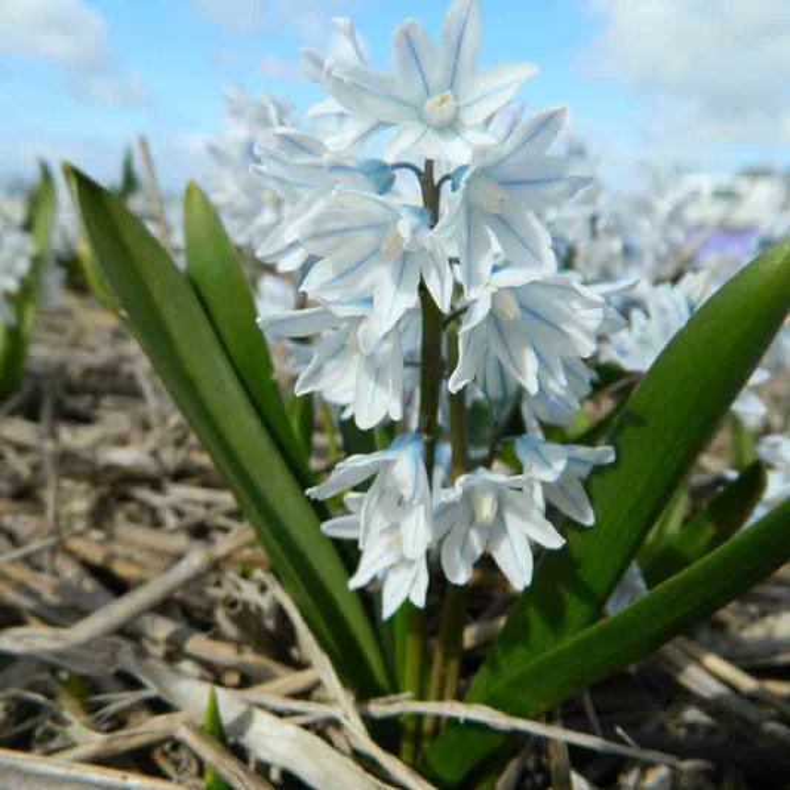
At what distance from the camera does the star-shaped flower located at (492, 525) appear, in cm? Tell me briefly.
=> 25.7 centimetres from the camera.
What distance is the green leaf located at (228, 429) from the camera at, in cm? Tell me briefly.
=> Maybe 27.4 centimetres.
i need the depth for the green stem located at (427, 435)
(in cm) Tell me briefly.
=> Around 26.6 centimetres.
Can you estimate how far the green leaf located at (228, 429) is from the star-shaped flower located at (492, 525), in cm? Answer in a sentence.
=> My estimate is 6.3 centimetres.
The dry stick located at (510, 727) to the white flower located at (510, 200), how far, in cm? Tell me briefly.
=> Just about 11.2 centimetres.
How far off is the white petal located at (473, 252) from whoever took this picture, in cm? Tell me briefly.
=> 23.1 centimetres or so.
